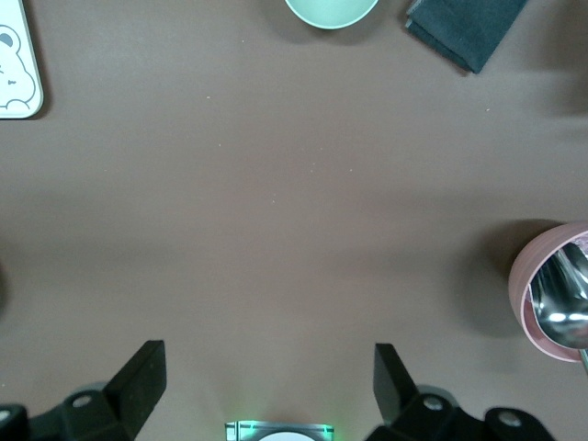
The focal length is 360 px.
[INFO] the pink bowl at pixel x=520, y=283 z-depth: 46.1 centimeters
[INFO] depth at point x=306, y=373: 59.8 centimeters
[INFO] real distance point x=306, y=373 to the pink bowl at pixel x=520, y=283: 35.5 centimeters
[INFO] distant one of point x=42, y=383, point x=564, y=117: point x=42, y=383
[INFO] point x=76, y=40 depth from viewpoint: 44.8 centimeters
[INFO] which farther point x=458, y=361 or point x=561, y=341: point x=458, y=361
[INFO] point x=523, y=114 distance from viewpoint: 46.7 centimeters
